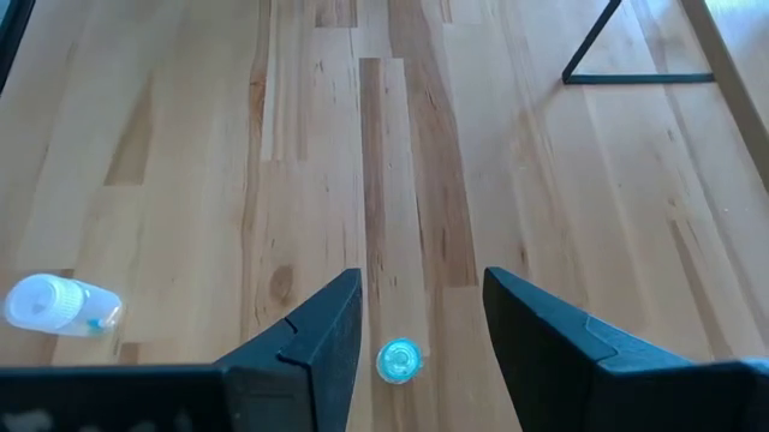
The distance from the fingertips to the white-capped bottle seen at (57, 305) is 24.2 cm.
